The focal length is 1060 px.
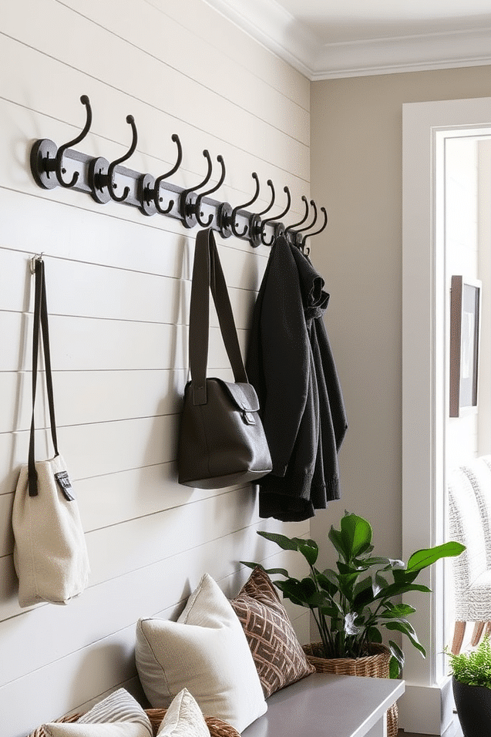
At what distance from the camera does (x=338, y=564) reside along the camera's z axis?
11.4 ft

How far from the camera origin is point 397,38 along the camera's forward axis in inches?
148

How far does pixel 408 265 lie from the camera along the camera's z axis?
12.5ft

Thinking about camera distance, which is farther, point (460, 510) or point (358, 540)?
point (460, 510)

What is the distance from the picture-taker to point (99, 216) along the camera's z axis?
95.1 inches

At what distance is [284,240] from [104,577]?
4.42 feet

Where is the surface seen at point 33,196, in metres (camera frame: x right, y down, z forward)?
(-0.42, -0.34, 2.17)

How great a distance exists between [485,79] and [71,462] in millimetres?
2243

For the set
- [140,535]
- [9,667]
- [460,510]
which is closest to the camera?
[9,667]

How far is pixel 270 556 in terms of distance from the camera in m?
3.54

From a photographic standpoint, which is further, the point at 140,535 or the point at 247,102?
the point at 247,102

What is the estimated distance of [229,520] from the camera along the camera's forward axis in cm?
318

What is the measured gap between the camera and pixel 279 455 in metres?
3.21

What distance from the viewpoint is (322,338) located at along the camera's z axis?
11.6ft

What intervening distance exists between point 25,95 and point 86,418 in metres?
0.68

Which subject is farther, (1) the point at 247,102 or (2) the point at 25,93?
(1) the point at 247,102

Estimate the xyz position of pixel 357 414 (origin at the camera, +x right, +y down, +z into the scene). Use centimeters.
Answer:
(41, 17, 389)

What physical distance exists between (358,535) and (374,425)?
1.64 ft

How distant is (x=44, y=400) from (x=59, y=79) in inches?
26.7

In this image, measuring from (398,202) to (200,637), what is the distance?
1928mm

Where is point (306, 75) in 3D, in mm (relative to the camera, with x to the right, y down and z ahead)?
(222, -1058, 3912)

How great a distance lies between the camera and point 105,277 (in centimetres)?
244

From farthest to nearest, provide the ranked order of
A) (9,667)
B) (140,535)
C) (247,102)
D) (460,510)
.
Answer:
(460,510) → (247,102) → (140,535) → (9,667)
